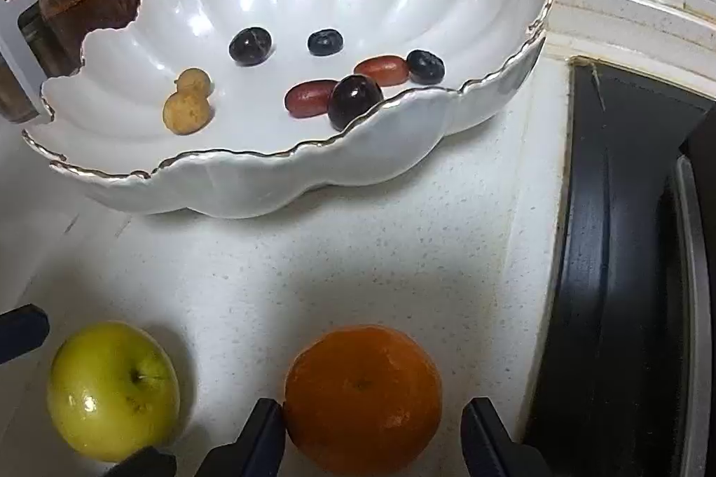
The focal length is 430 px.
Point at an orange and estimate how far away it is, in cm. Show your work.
Location: (364, 389)
Edge pixels: (285, 401), (441, 401)
Span in pixels = 441 - 285 = 156 px
Actual span: about 4.2 cm
Distance = focal length * actual span / span in pixels = 430 * 4.2 / 156 = 11.6 cm
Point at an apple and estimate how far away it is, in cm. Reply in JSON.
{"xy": [111, 383], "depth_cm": 11.0}
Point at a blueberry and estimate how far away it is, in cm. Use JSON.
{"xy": [427, 70], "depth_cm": 20.5}
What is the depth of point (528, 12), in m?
0.166
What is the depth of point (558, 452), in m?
0.120
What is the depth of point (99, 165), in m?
0.172
